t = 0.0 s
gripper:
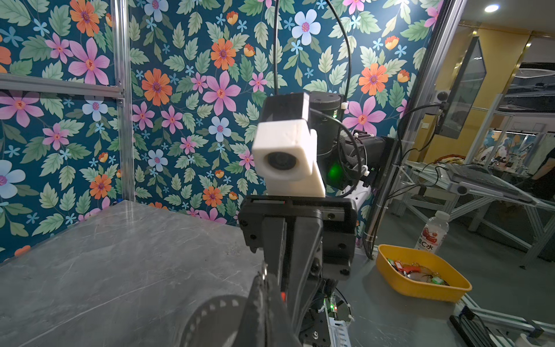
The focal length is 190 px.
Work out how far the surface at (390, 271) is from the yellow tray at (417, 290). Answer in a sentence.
From the surface at (390, 271) to the yellow tray at (417, 290) it is 0.078 metres.
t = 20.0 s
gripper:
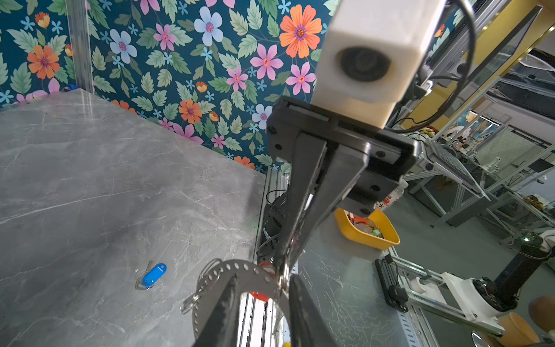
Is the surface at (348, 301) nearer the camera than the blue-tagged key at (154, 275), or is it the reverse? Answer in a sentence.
Comparing how far the surface at (348, 301) and the blue-tagged key at (154, 275) are from the camera, the nearer is the blue-tagged key at (154, 275).
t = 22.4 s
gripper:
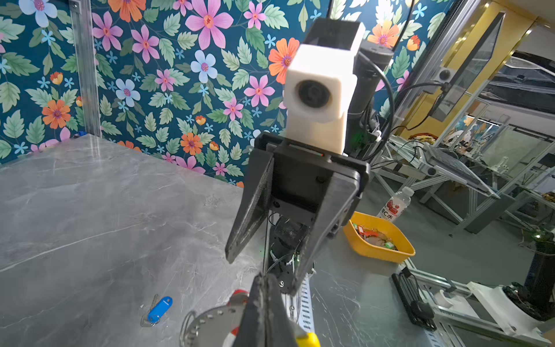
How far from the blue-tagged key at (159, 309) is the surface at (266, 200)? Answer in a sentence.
The surface at (266, 200) and the blue-tagged key at (159, 309) are 0.348 metres apart.
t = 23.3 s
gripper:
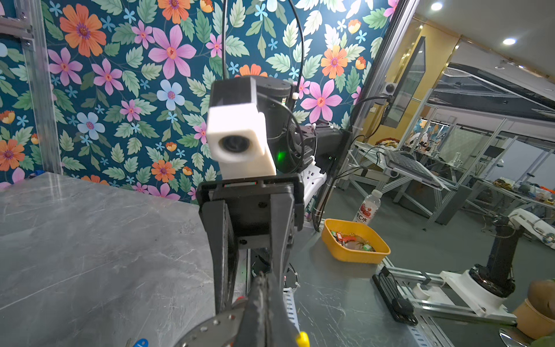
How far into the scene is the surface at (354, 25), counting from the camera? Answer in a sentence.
The range from the camera to the surface at (354, 25) is 0.594 metres.
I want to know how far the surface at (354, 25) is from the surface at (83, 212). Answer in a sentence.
From the surface at (354, 25) to the surface at (83, 212) it is 0.962 metres.
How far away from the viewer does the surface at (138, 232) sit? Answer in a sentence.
The camera sees the surface at (138, 232) at a depth of 0.559 metres.
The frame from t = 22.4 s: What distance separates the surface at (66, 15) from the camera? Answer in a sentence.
The camera is separated from the surface at (66, 15) by 0.562 metres.
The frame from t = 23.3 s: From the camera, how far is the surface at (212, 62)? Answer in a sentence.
The surface at (212, 62) is at a depth of 0.618 metres.
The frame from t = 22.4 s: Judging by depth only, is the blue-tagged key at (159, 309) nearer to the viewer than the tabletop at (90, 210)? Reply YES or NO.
YES
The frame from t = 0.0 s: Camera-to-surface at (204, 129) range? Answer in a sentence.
The camera sees the surface at (204, 129) at a depth of 0.752 metres.
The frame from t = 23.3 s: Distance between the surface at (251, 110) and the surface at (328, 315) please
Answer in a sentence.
From the surface at (251, 110) to the surface at (328, 315) it is 0.573 metres.
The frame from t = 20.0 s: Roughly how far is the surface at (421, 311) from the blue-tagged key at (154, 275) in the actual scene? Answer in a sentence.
Taking depth into account, the surface at (421, 311) and the blue-tagged key at (154, 275) are 0.789 metres apart.
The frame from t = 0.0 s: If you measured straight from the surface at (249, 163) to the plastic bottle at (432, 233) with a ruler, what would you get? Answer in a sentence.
Going straight from the surface at (249, 163) to the plastic bottle at (432, 233) covers 0.744 metres.
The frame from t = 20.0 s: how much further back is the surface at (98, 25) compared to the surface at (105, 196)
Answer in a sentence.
The surface at (98, 25) is farther from the camera than the surface at (105, 196) by 0.161 metres.
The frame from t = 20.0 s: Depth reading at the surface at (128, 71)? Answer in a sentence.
The depth of the surface at (128, 71) is 0.677 metres.
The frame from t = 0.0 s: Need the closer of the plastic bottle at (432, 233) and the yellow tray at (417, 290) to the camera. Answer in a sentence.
The nearer to the camera, of the plastic bottle at (432, 233) and the yellow tray at (417, 290), is the yellow tray.
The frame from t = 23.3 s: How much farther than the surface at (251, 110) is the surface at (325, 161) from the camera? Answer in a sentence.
From the camera, the surface at (325, 161) is more distant than the surface at (251, 110) by 0.383 metres.
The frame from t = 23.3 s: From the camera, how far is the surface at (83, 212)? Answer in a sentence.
The range from the camera to the surface at (83, 212) is 0.561 metres.
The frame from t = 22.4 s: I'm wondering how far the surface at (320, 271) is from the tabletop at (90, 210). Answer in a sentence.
distance from the tabletop at (90, 210) to the surface at (320, 271) is roughly 0.627 metres
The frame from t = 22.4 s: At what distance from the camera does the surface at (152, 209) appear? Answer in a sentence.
The camera depth at the surface at (152, 209) is 0.542 metres.
